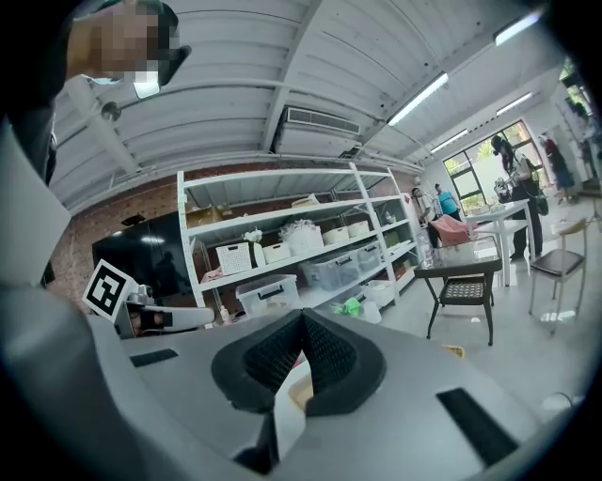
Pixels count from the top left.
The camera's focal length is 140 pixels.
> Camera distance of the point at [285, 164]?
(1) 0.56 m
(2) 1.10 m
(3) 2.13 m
(3)
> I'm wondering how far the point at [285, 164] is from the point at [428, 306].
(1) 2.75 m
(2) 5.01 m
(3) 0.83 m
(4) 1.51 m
(1)
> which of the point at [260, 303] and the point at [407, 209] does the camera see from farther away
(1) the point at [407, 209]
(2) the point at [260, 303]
(1)
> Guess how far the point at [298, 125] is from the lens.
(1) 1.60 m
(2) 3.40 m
(1)
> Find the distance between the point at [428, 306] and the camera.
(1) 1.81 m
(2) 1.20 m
(2)
